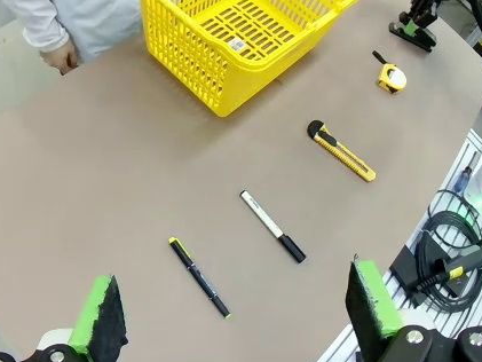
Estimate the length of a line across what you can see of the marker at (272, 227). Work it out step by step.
Actual size ≈ 13.7 cm
Endpoints: (241, 191), (302, 260)
Size in pixels = sqrt((302 - 241)^2 + (260 - 191)^2) = 92 px
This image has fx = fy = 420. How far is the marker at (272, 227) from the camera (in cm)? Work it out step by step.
Depth = focal length * actual size / size in pixels = 420 * 13.7 / 92 = 62.5 cm
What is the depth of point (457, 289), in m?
0.751
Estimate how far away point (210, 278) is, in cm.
55.5
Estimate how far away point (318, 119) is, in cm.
71.1
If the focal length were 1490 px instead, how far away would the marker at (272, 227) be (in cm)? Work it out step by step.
Depth = focal length * actual size / size in pixels = 1490 * 13.7 / 92 = 221.9 cm
